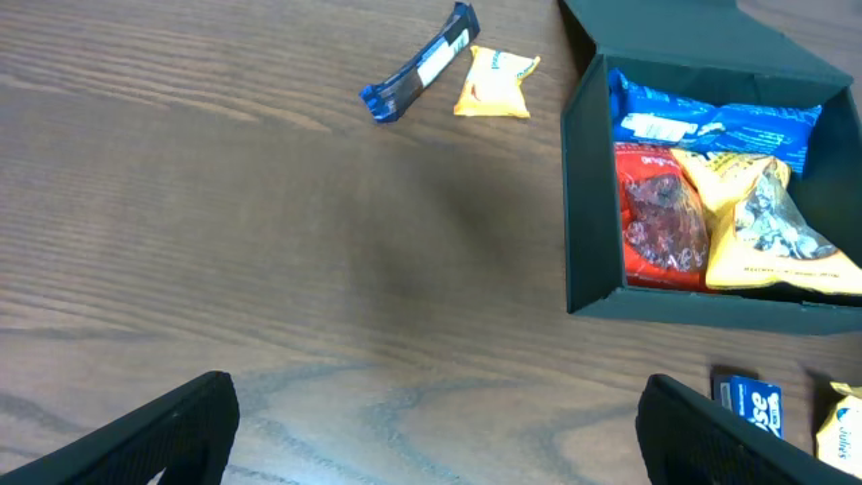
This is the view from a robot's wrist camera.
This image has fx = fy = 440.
<question>Check whether the red bag at (666, 240) sits less than 40cm away from the jaw tips. Return JSON.</question>
<answer>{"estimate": true}</answer>
<question>distance from camera to the yellow bag at (492, 99) (centimetres)? Return JSON.</question>
<answer>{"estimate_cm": 36.5}</answer>
<question>Teleop check: in the wrist view, should I jog up or down to line up with the yellow bag at (492, 99), and how far (centimetres)? Return JSON. Use signs: + is down.</question>
<answer>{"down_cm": -2.0}</answer>
